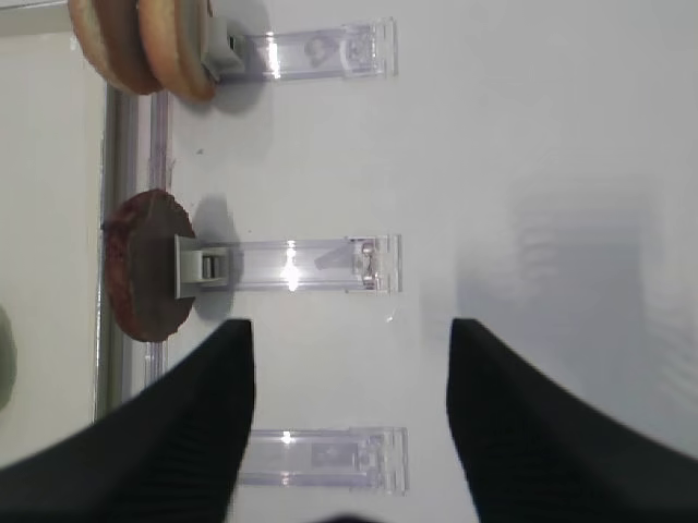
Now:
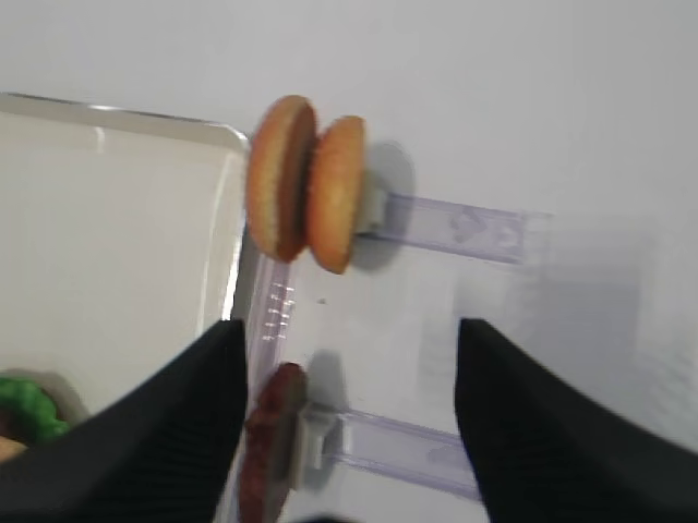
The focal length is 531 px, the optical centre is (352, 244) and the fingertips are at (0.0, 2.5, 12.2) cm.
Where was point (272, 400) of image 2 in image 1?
[129, 207]
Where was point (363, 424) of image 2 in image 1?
[256, 252]
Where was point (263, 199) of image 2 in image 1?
[81, 7]
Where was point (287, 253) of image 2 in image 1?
[128, 76]
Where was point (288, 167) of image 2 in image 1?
out of view
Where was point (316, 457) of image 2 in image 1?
[202, 271]
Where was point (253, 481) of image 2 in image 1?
[114, 270]
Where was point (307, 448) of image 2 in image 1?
[186, 261]
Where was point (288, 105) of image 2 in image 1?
out of view
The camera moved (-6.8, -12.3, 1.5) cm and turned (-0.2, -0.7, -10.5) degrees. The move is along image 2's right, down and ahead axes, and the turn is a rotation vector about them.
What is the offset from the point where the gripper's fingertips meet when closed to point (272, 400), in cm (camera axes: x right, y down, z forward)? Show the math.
Match in image 1: (129, 207)
Lens distortion: small
Corrected for the turn = (129, 207) rotated by (0.2, 0.7, 10.5) degrees = (147, 166)
Disparity in y = 166 - 400 = -234 px
Pixels from centre = 166 - 244 = -78 px
Depth = (focal length * move down - pixels from centre * move ahead) / disparity = (531 * (-12.3) - (-78) * 1.5) / (-234) = (-6531.3 - (-117)) / (-234) = -6414.3 / (-234) = 27.4 cm
Right of the camera = (x - centre x) * depth / focal length = (272 - 352) * 27.4 / 531 = -4.1 cm
Down from the camera = (y - centre y) * depth / focal length = (400 - 244) * 27.4 / 531 = 8.0 cm
Offset = (right, down, depth) - fingertips = (-4.1, 8.0, 27.4) - (0.0, 2.5, 12.2) = (-4.1, 5.5, 15.2) cm
Between the fingers? no
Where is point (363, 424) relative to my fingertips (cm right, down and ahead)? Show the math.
Match in image 1: (256, 252)
Lens distortion: small
Corrected for the turn = (256, 252) rotated by (0.2, 0.7, 10.5) degrees = (263, 233)
Disparity in y = 233 - 424 = -191 px
Pixels from centre = 233 - 244 = -11 px
Depth = (focal length * move down - pixels from centre * move ahead) / disparity = (531 * (-12.3) - (-11) * 1.5) / (-191) = (-6531.3 - (-16.5)) / (-191) = -6514.8 / (-191) = 34.1 cm
Right of the camera = (x - centre x) * depth / focal length = (363 - 352) * 34.1 / 531 = 0.7 cm
Down from the camera = (y - centre y) * depth / focal length = (424 - 244) * 34.1 / 531 = 11.6 cm
Offset = (right, down, depth) - fingertips = (0.7, 11.6, 34.1) - (0.0, 2.5, 12.2) = (0.7, 9.1, 21.9) cm
Between the fingers? no
